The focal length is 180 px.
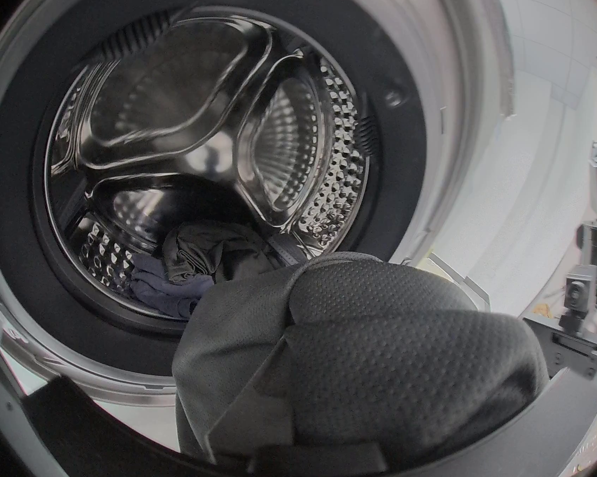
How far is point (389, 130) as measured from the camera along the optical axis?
0.360 ft

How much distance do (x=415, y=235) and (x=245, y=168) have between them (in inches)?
11.58

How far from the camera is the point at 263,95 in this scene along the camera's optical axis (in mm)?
261

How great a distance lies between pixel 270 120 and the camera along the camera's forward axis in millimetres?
294

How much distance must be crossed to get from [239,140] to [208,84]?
106 mm

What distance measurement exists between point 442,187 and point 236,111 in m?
0.310

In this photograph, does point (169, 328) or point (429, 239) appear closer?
point (169, 328)

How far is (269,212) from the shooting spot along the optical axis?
421mm

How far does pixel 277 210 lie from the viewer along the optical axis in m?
0.433

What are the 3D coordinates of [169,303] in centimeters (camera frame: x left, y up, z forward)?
(15.4, -7.8, 18.8)

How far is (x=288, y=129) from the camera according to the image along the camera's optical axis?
1.071ft

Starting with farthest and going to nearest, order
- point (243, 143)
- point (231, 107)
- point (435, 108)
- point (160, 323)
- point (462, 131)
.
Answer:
point (243, 143) > point (231, 107) > point (160, 323) > point (462, 131) > point (435, 108)

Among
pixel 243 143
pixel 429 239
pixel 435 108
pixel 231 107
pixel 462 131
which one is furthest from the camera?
pixel 243 143

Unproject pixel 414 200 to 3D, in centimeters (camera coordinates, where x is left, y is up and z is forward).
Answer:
(-9.5, 3.1, 13.2)

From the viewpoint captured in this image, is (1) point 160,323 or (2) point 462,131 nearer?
(2) point 462,131

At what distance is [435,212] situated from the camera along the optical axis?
17.4 centimetres

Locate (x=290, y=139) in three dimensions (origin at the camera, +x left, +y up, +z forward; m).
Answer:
(0.019, 0.200, 0.344)

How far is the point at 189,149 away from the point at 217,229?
138 mm

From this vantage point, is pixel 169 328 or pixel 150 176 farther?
pixel 150 176

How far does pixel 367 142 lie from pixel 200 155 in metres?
0.261

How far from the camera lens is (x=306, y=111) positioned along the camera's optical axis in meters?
0.320

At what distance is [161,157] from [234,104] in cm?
14.7

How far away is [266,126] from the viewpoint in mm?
296
